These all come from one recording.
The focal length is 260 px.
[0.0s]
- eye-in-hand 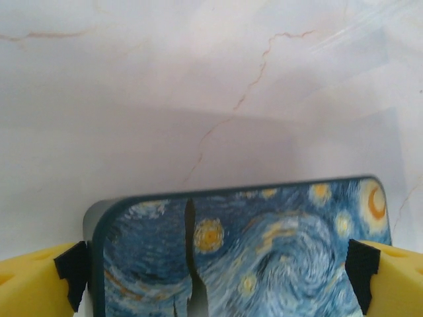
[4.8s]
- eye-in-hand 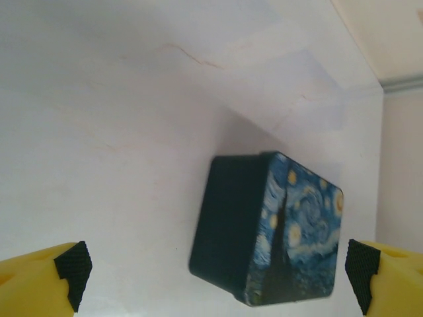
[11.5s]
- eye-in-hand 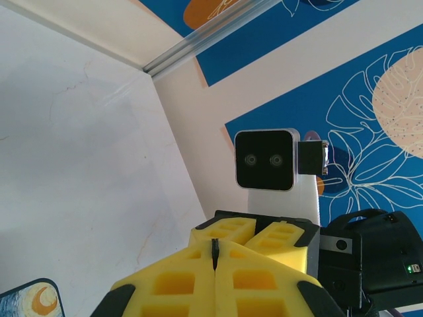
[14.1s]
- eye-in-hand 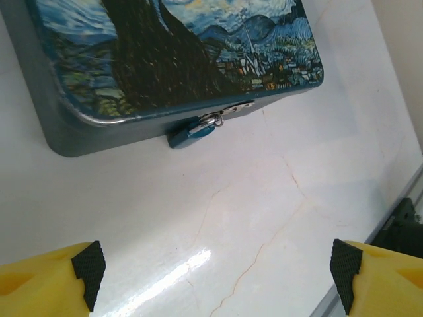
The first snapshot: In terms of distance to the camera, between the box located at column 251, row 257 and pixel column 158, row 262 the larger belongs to the box located at column 251, row 257.
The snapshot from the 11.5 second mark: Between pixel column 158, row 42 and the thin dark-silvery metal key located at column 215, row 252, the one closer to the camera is the thin dark-silvery metal key located at column 215, row 252.
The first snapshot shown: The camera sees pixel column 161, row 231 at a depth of 91 millimetres.
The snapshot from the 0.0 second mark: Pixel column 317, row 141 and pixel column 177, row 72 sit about 154 millimetres from each other.
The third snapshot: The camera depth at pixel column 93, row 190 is 383 millimetres.
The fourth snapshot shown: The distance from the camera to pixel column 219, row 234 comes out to 196 millimetres.
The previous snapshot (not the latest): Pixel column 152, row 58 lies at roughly 713 millimetres from the camera.
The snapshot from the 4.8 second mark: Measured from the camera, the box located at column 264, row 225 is 211 millimetres away.
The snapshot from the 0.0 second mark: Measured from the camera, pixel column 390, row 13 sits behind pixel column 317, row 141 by 124 millimetres.
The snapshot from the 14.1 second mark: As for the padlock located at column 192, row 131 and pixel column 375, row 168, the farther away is pixel column 375, row 168.
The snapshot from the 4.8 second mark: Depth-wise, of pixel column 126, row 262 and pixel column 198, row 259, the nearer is pixel column 126, row 262.
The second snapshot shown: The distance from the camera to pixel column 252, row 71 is 326 millimetres.
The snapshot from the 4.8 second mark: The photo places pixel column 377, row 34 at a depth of 608 millimetres.
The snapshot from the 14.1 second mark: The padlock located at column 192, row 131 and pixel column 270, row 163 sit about 108 millimetres from each other.
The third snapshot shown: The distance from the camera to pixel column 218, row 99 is 689 millimetres.
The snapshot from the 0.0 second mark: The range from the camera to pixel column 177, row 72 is 188 millimetres.
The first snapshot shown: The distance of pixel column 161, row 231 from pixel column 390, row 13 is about 472 millimetres.
